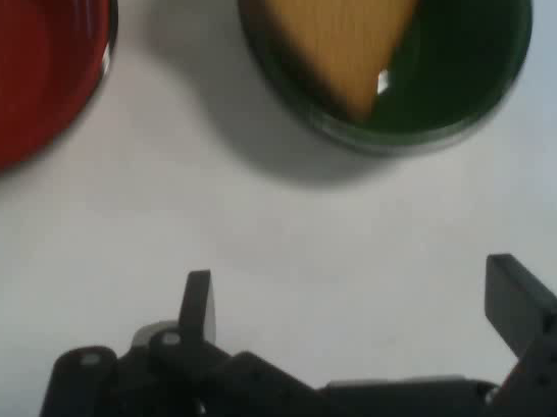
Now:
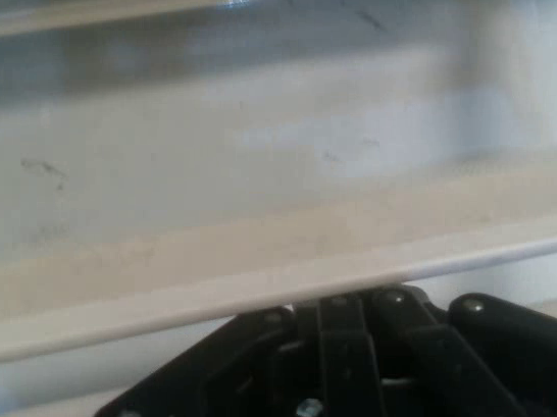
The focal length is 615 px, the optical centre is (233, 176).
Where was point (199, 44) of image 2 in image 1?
out of view
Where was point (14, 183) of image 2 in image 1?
out of view
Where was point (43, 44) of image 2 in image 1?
out of view
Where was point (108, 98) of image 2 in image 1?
out of view
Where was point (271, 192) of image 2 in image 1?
out of view
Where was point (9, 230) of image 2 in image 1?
out of view
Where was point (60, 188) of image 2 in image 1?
out of view
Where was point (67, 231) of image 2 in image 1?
out of view
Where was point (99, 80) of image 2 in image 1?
out of view
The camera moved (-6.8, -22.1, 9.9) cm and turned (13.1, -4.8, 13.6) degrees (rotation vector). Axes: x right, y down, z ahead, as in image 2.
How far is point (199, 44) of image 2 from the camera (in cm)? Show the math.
In image 1: out of view, so can't triangulate
Estimated depth ≈ 38.1 cm
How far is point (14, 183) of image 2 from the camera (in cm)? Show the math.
In image 1: out of view, so can't triangulate
Estimated depth ≈ 35.6 cm
